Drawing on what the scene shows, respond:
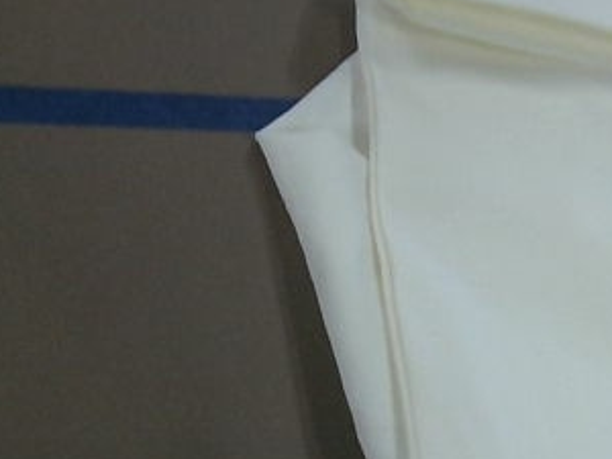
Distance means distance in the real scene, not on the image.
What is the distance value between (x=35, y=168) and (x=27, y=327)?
1.53 inches

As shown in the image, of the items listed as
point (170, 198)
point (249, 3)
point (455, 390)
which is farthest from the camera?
point (249, 3)

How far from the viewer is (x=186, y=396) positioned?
8.44 inches

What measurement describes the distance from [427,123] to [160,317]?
3.08 inches

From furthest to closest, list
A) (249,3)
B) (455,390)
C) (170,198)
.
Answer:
(249,3) → (170,198) → (455,390)

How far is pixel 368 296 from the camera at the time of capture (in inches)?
8.57

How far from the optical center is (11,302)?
0.725ft

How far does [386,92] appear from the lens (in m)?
0.234

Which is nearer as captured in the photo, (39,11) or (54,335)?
(54,335)

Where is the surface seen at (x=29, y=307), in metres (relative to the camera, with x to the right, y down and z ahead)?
(-0.061, 0.017, 0.221)

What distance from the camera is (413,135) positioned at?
23.1cm

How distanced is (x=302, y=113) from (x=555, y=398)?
9.2 cm

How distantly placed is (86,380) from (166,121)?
0.066 m

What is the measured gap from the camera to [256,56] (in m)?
0.249

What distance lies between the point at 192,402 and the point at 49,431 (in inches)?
1.18

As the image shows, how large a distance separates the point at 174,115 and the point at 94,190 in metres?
0.027

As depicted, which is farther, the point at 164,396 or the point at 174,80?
the point at 174,80

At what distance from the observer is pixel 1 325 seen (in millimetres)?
219

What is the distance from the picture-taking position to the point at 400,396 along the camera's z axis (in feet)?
0.683

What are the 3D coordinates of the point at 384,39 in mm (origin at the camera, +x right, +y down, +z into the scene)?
(20, -47, 238)

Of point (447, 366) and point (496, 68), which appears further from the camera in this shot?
point (496, 68)

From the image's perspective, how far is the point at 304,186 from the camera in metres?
0.229

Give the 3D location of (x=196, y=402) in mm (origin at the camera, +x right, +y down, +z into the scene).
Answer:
(-24, 38, 214)
